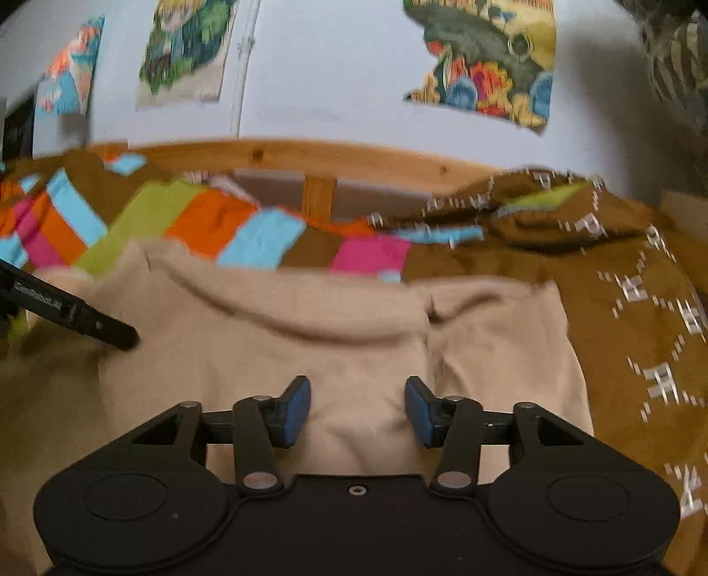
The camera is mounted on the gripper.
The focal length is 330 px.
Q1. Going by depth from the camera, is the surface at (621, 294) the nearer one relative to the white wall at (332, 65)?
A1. yes

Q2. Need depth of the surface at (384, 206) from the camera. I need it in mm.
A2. 470mm

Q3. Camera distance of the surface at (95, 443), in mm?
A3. 157mm

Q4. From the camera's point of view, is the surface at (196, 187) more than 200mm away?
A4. yes

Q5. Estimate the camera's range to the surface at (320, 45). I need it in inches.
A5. 16.8in

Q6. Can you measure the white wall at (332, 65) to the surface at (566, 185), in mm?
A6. 402mm

